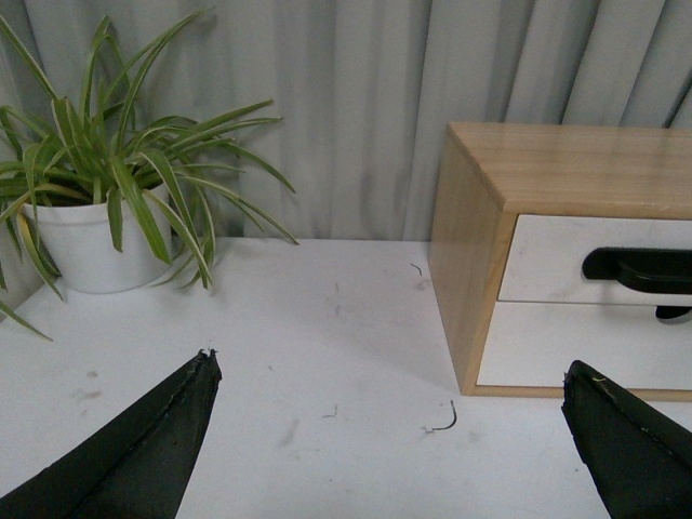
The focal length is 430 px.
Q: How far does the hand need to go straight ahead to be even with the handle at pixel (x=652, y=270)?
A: Around 21.1 cm to go.
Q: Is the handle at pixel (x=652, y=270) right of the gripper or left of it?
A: Pretty sure it's right.
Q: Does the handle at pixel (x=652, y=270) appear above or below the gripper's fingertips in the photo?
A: The handle at pixel (x=652, y=270) appears above the gripper's fingertips in the photo.
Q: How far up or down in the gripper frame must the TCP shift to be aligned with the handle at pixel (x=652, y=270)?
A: It's 10.2 cm down.
